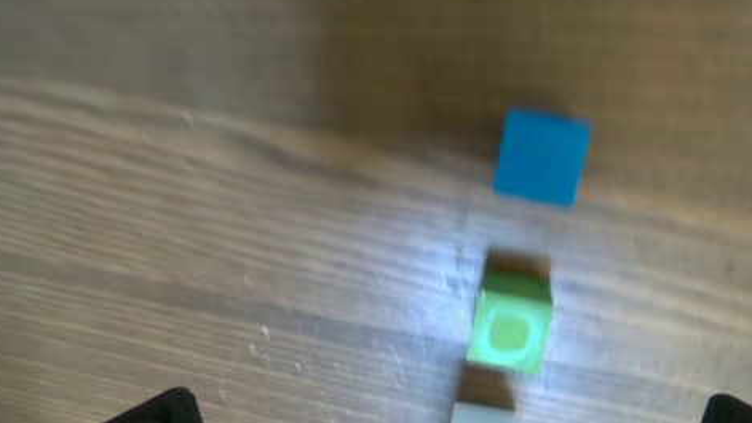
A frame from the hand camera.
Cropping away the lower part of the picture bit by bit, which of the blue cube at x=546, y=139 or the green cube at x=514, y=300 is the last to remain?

the blue cube

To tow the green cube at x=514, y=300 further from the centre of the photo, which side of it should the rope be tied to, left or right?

right

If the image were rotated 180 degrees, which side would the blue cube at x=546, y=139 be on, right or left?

left

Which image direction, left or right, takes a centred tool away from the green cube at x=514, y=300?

left

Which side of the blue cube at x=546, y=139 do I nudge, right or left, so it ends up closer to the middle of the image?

right

